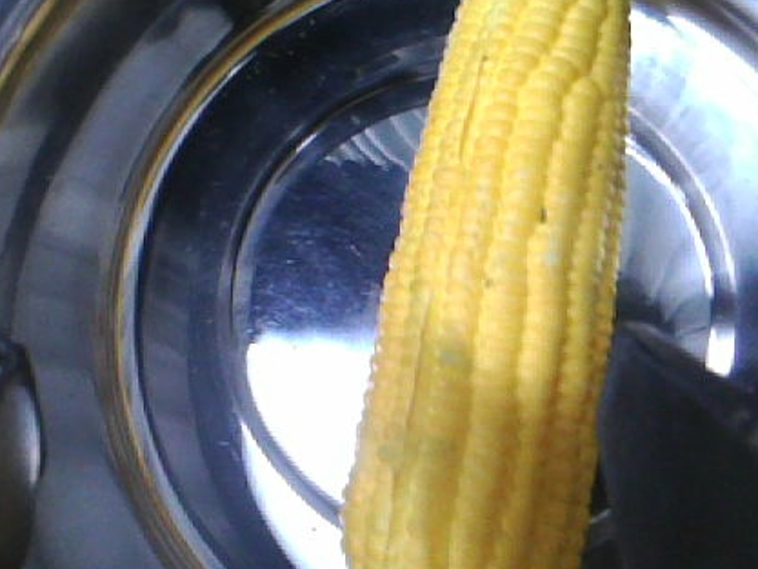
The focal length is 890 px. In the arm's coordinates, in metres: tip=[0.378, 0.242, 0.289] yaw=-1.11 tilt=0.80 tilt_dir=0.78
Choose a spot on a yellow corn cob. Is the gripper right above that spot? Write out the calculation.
Yellow corn cob: at (466, 513)
Where the gripper would land: (416, 437)
Gap right in the picture ~ 0.009 m
Gap up in the picture ~ -0.014 m
Picture right, in the arm's axes = (cos(yaw), sin(yaw)) = (cos(-1.11), sin(-1.11)) = (0.445, -0.896)
Picture up, in the arm's axes = (-sin(yaw), cos(yaw)) = (0.896, 0.445)
Move = gap right * picture right + gap up * picture up = 0.009 * (0.445, -0.896) + (-0.014) * (0.896, 0.445) = (-0.009, -0.014) m
New position = tip + move = (0.378, 0.242) + (-0.009, -0.014) = (0.369, 0.228) m
Length of the move = sqrt((-0.009)**2 + (-0.014)**2) = 0.017 m
Lined up (within 0.02 m)? 0.017 < 0.02, so yes
